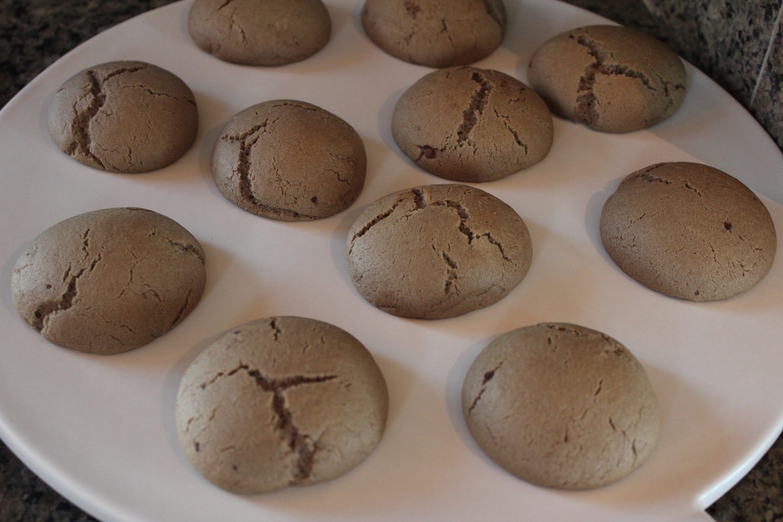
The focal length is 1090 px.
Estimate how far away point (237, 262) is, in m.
0.33
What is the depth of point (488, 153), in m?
0.36
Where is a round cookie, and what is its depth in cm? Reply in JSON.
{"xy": [280, 404], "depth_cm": 28.1}
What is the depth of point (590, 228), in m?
0.35
